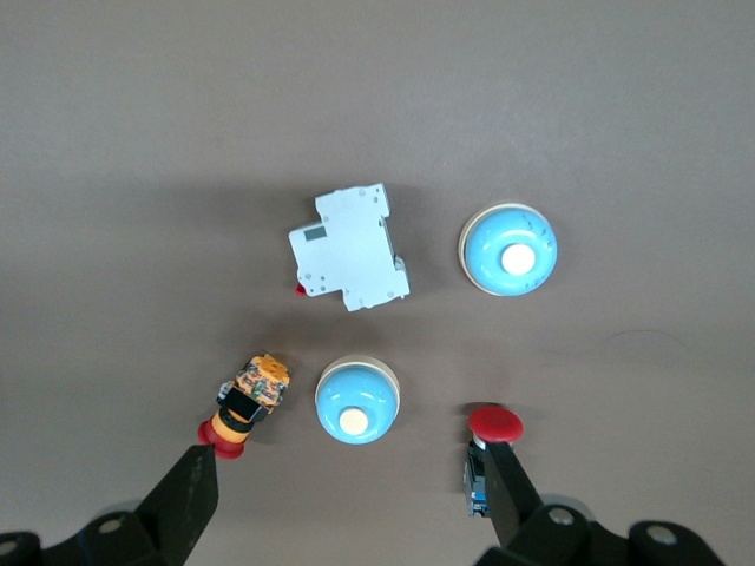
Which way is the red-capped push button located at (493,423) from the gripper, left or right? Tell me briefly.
Right for the red-capped push button located at (493,423).
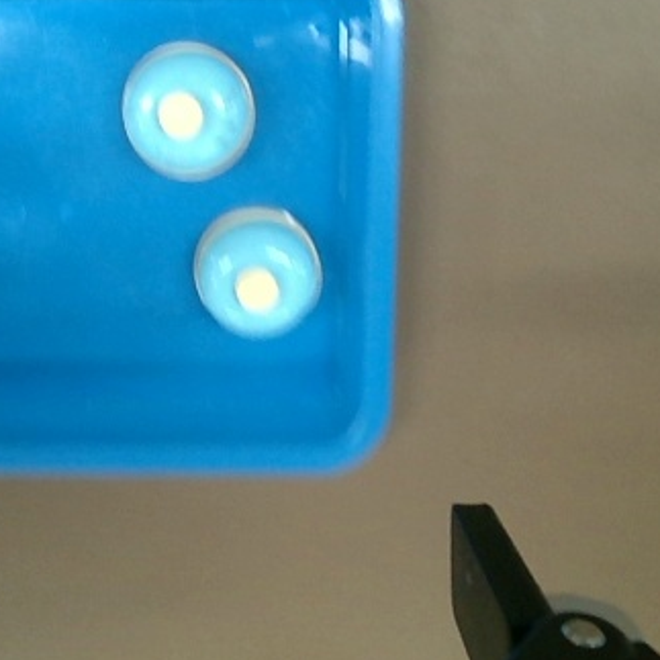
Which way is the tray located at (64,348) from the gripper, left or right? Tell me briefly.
Left for the tray.
